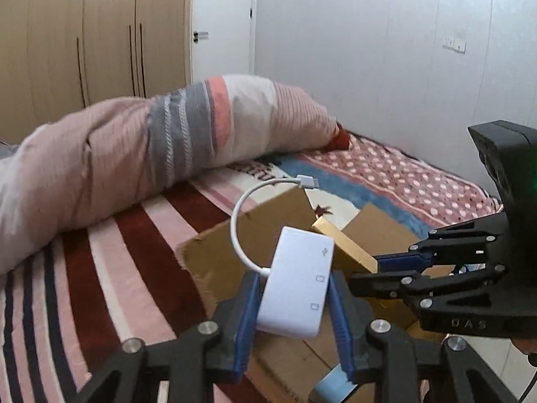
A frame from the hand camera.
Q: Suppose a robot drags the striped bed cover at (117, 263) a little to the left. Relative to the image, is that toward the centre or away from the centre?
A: Away from the centre
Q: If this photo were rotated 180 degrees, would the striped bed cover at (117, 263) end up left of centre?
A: No
